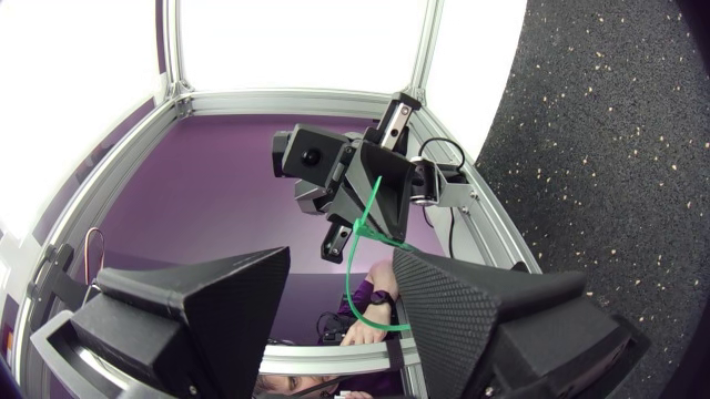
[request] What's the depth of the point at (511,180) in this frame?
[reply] approximately 347 millimetres
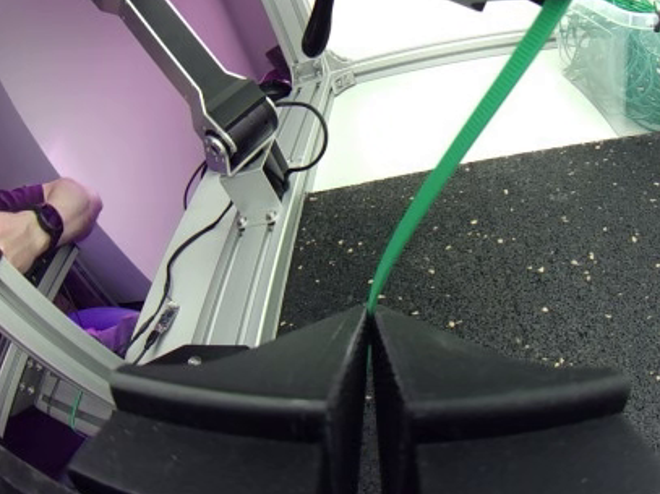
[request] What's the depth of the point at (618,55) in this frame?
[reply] approximately 273 millimetres
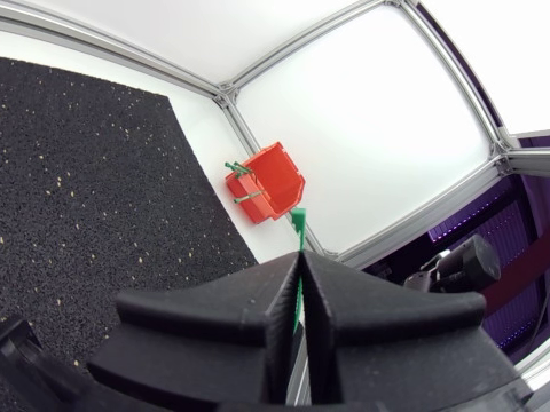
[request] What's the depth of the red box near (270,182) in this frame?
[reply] approximately 766 millimetres
